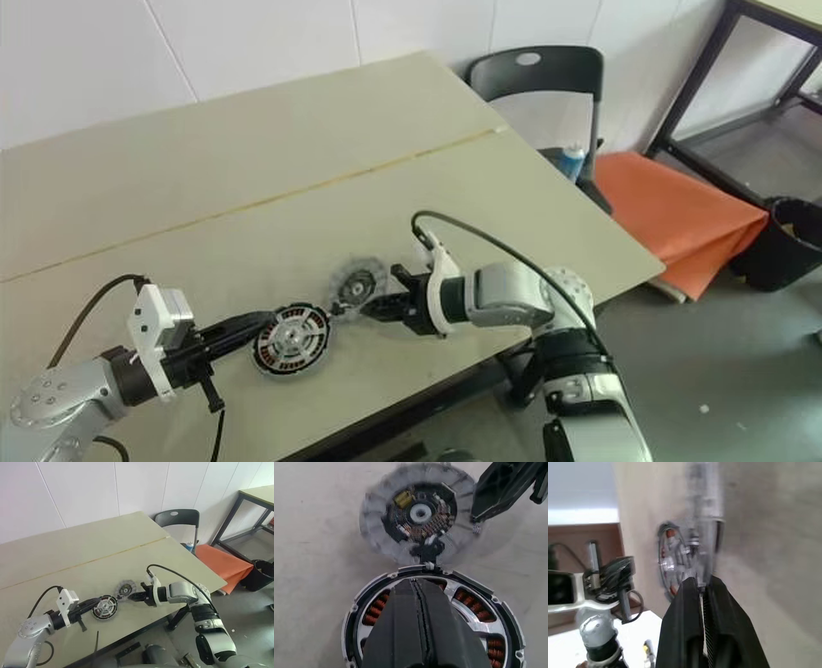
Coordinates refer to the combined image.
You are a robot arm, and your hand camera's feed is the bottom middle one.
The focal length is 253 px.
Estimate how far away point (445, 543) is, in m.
0.17
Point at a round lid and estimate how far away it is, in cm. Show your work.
Location: (417, 513)
Edges: (360, 514), (470, 511)
Size in the image = √((470 − 360)² + (514 − 511)²) = 110 px
Real size ≈ 7.9 cm
Distance from the camera = focal length × real size / size in the image = 253 × 7.9 / 110 = 18.2 cm
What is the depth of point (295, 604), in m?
0.17
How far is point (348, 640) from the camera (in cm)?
14.2
